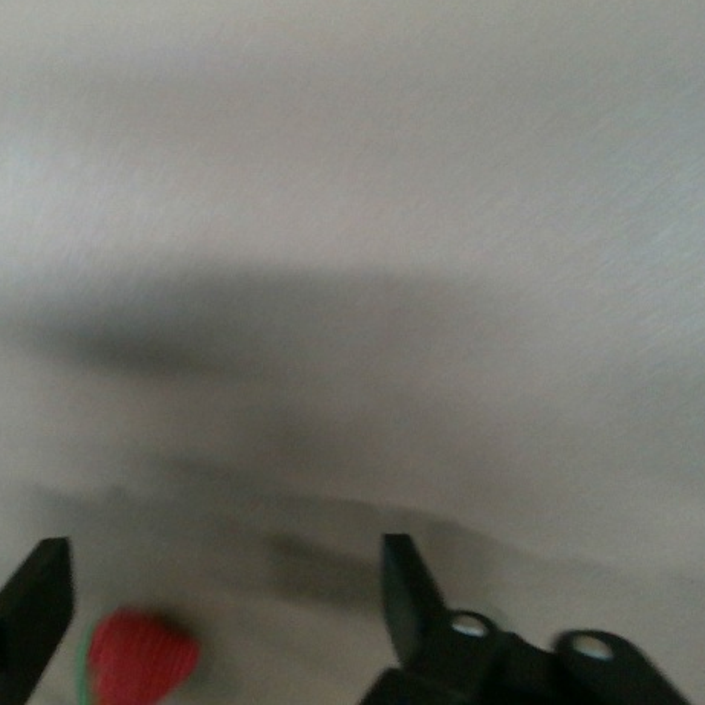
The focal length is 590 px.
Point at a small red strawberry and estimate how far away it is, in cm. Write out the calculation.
Pixel: (138, 658)
Endpoints: (87, 656), (198, 656)
Span in the image = 198 − 87 = 111 px
Actual span ≈ 3.5 cm
Depth = focal length × actual span ÷ span in the image = 590 × 3.5 ÷ 111 = 18.6 cm
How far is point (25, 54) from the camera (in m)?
0.20
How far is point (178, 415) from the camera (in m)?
0.19
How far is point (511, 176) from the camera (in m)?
0.15
